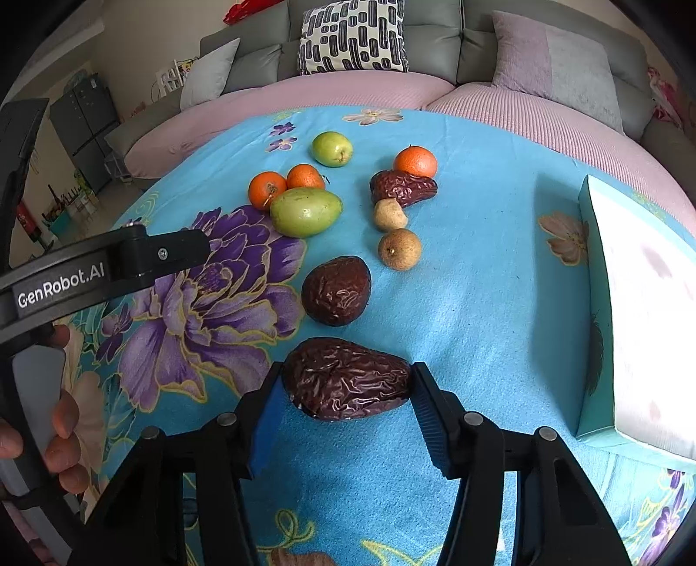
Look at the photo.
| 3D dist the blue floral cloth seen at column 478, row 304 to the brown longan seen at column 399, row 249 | 5cm |
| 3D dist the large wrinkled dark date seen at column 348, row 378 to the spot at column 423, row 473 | 6cm |
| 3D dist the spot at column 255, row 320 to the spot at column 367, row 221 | 11cm |
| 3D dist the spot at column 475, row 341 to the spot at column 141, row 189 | 167cm |
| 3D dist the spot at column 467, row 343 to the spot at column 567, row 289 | 9cm |
